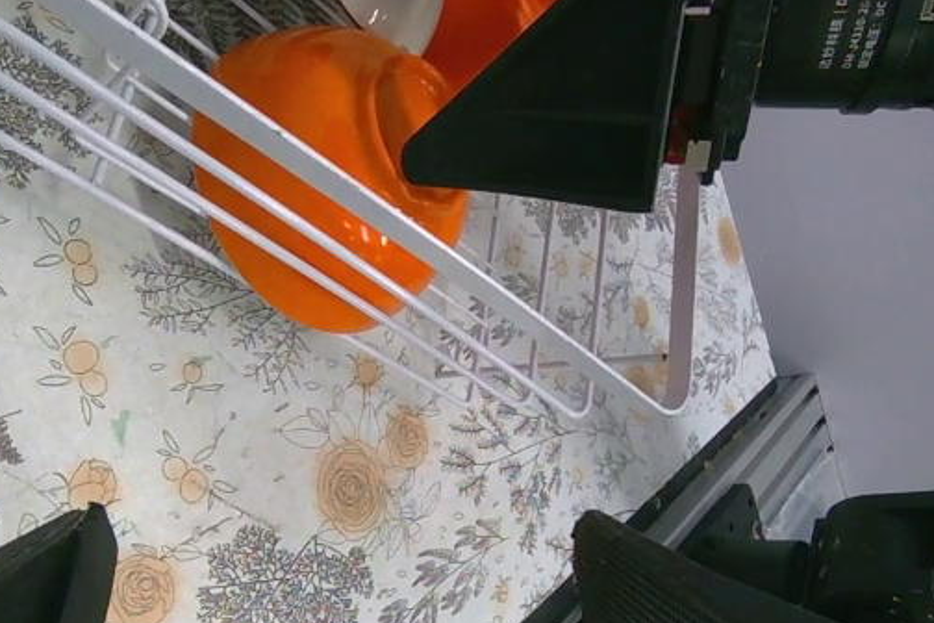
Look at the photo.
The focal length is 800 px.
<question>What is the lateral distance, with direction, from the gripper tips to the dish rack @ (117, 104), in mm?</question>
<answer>Approximately 65 mm to the left.</answer>
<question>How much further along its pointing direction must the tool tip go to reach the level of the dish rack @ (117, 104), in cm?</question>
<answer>14 cm ahead.</answer>
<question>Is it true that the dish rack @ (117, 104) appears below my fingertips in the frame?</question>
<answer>No.</answer>
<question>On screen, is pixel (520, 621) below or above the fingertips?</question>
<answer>In the photo, pixel (520, 621) is below the fingertips.</answer>
